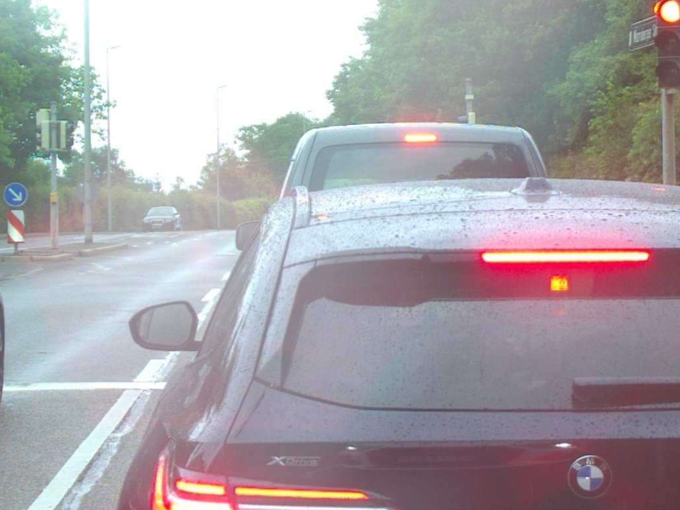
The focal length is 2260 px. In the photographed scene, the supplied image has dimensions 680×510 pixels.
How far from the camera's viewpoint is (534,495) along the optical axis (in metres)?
4.16

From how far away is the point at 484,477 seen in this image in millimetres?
4176

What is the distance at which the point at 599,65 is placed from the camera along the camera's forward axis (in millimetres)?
59710

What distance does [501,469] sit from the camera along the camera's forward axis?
4173 mm
